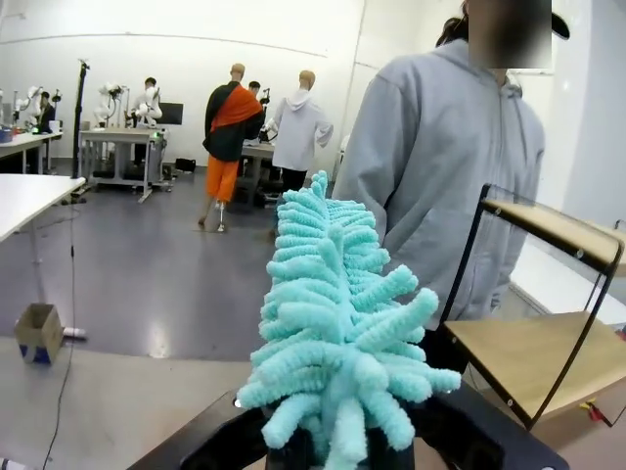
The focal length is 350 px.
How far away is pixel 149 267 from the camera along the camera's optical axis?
260.0 centimetres

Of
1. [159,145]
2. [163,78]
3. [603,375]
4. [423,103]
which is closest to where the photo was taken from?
[603,375]

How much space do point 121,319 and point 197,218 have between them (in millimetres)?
2027

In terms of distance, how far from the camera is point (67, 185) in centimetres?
133.3

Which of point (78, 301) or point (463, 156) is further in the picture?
point (78, 301)

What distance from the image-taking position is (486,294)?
697mm

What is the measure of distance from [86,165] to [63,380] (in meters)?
3.856

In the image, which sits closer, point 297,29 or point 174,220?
point 174,220

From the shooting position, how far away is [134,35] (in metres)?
4.773

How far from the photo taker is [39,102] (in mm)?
3901

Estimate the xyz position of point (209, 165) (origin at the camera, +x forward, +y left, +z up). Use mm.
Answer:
(3486, 1064, 765)

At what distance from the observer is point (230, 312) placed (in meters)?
2.256

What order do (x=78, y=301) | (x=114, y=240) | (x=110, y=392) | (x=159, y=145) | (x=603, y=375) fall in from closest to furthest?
(x=603, y=375), (x=110, y=392), (x=78, y=301), (x=114, y=240), (x=159, y=145)

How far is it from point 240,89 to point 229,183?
96.0 cm

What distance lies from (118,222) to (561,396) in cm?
384.3

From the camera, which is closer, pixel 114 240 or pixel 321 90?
pixel 114 240

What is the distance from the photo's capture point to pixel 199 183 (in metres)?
5.294

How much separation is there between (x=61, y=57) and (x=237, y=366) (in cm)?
629.3

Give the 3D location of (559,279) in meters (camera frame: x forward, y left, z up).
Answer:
(1.275, -1.069, -0.169)

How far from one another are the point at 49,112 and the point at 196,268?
3874 mm

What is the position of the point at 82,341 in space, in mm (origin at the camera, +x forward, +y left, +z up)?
(1641, 1295, -564)

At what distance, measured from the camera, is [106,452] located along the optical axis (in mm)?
1055

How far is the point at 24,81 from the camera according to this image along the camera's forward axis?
4446 mm
